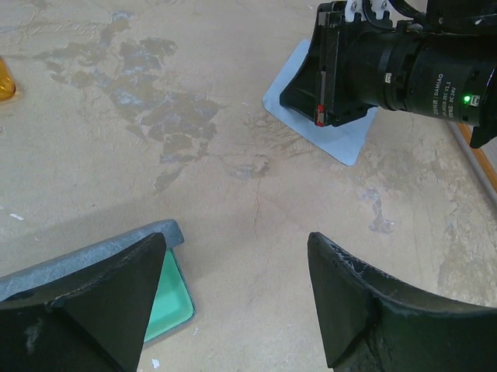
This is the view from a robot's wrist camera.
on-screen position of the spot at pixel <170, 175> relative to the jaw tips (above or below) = above
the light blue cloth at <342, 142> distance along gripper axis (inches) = 8
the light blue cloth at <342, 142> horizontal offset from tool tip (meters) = 0.12 right
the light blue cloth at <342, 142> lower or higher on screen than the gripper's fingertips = higher
